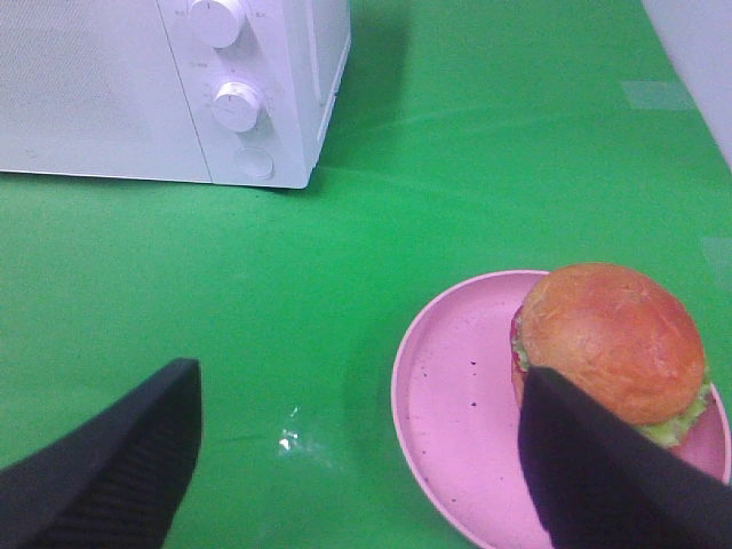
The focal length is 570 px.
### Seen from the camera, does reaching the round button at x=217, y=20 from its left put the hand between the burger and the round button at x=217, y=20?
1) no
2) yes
1

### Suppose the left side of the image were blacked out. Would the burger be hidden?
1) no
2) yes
1

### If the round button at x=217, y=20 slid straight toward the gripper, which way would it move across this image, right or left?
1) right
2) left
1

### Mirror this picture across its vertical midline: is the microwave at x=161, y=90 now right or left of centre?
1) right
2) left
1

